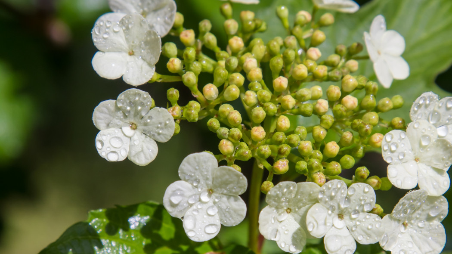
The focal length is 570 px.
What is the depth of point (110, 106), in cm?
13.6
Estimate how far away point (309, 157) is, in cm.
13.9
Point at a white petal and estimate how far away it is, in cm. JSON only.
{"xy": [198, 169], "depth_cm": 12.8}
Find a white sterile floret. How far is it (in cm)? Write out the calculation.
Position in the image: (205, 196)
Edges: (205, 152), (205, 240)
Span in pixels = 240 - 152 = 88 px
Real span ~ 2.0 cm
Distance from the camera = focal length * real span / span in pixels = 570 * 2.0 / 88 = 13.0 cm
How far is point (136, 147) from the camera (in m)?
0.137
